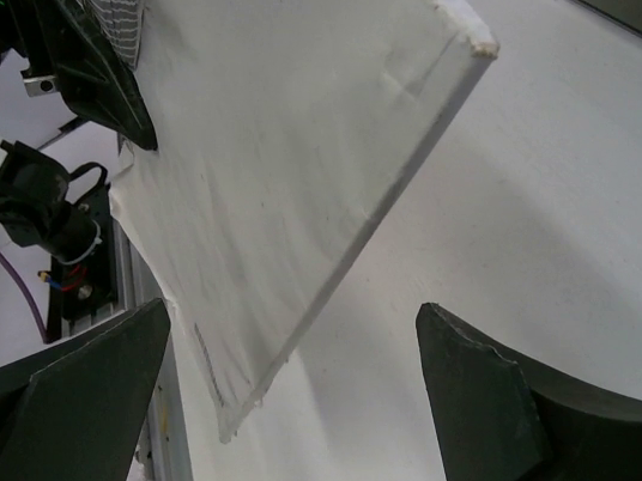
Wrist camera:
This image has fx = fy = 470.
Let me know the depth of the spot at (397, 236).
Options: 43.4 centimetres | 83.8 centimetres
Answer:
43.4 centimetres
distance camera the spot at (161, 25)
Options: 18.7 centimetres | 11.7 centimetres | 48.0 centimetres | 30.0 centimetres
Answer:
18.7 centimetres
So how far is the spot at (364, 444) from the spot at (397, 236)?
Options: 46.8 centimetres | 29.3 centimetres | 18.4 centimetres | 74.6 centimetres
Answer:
18.4 centimetres
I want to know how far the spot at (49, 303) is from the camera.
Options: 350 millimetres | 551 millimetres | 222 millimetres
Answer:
551 millimetres
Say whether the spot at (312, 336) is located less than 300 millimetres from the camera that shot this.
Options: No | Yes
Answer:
No
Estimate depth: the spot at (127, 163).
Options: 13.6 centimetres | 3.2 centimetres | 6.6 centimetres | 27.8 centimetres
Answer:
27.8 centimetres
